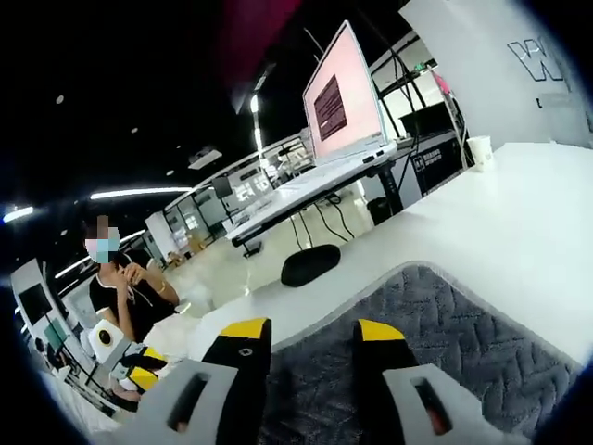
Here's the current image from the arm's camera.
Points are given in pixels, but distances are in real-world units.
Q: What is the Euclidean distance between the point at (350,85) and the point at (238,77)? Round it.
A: 0.4 m
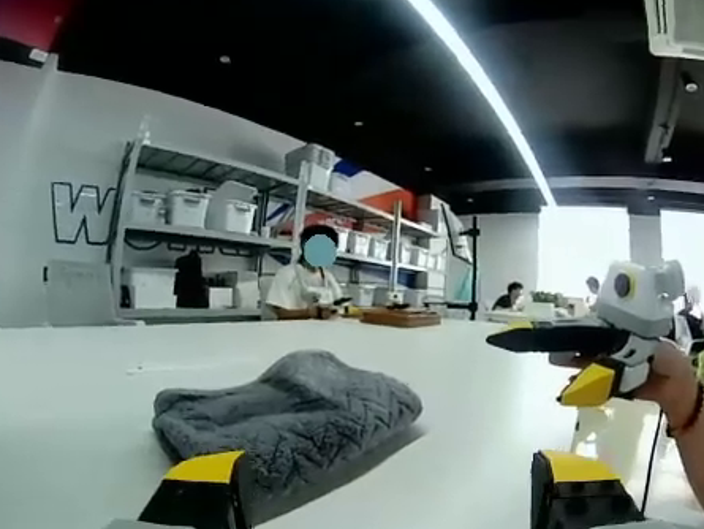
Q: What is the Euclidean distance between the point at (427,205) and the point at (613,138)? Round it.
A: 3.1 m
